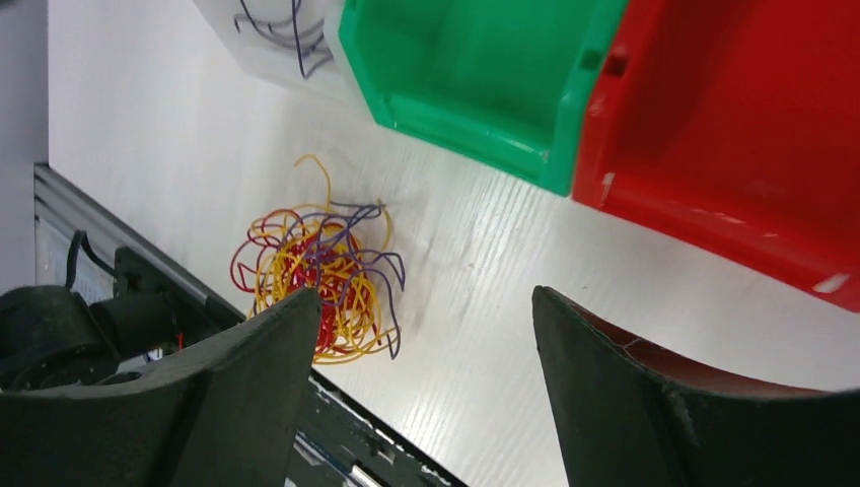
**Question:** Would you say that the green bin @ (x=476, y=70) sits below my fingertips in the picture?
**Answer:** No.

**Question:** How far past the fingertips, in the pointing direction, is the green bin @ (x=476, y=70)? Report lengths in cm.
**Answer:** Approx. 15.9 cm.

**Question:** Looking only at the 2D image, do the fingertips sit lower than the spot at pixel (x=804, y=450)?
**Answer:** No.

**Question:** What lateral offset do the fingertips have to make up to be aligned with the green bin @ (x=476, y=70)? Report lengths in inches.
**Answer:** Right: 1.2 in.

